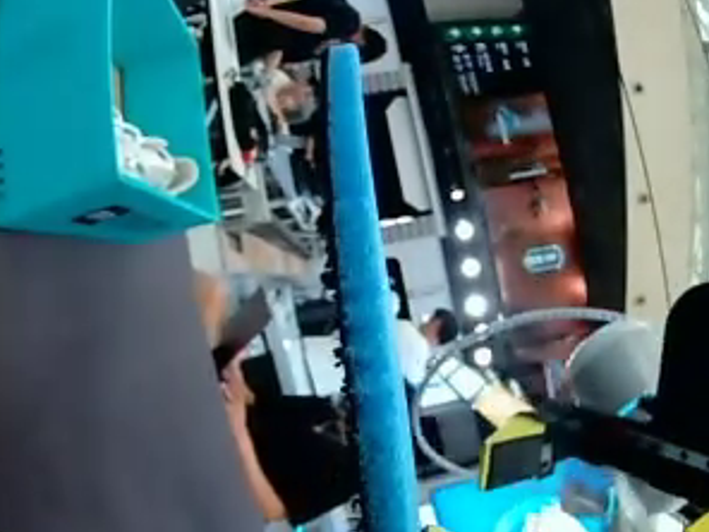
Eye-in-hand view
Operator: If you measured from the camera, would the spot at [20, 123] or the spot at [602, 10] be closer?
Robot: the spot at [20, 123]
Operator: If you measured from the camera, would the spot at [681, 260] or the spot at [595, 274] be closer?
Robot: the spot at [681, 260]
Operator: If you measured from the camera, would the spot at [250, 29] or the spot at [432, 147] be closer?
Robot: the spot at [250, 29]
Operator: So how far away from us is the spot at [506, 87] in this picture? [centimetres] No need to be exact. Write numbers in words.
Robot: six hundred eleven centimetres
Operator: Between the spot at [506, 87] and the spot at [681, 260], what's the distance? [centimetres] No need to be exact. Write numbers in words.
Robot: three hundred eight centimetres
